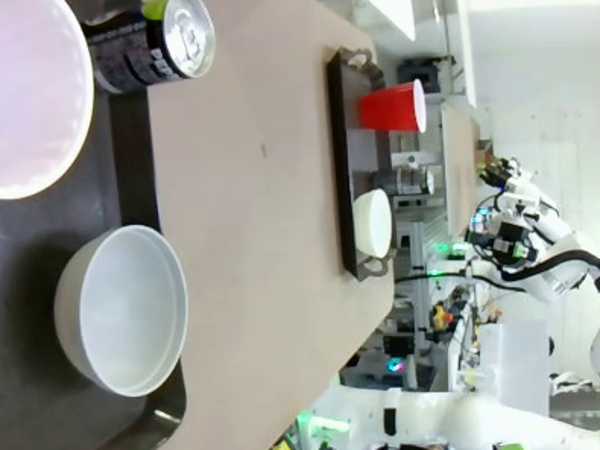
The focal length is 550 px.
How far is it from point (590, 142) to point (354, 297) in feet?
14.916

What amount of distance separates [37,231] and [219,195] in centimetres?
24.4

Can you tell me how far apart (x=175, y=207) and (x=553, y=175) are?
4954 mm

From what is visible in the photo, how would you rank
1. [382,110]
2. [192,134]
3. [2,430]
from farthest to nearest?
[382,110] → [192,134] → [2,430]

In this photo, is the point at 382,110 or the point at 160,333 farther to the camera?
the point at 382,110

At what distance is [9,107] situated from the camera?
24.2 centimetres

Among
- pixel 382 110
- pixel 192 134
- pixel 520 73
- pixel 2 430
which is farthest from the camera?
pixel 520 73

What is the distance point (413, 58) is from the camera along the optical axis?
518.4cm

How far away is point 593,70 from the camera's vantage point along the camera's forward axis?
4463 mm

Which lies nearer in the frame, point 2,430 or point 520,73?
point 2,430

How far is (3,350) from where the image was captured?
313mm

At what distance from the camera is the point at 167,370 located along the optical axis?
37.7 centimetres

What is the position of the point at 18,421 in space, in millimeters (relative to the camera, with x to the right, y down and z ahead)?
(-188, 128, 318)

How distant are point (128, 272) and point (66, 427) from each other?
124 mm

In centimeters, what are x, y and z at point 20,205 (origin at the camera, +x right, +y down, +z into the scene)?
(-18.5, -1.5, 33.3)

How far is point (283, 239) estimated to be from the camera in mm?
708

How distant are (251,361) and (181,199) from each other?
212 millimetres

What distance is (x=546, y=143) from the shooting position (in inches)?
187.11

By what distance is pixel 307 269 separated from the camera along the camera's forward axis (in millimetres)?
768

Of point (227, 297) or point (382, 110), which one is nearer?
point (227, 297)

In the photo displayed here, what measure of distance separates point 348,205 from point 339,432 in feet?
1.493

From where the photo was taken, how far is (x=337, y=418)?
104.5 cm

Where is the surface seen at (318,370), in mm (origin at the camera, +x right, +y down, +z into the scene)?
(26, 209, 776)
